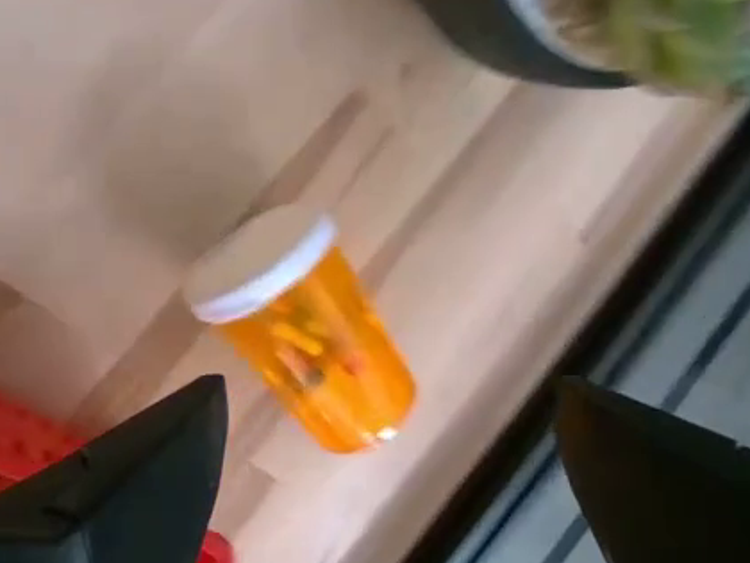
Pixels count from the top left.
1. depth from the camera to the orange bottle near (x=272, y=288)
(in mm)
143
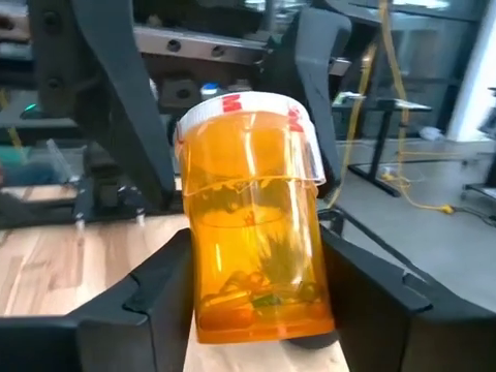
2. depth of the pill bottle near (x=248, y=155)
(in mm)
92
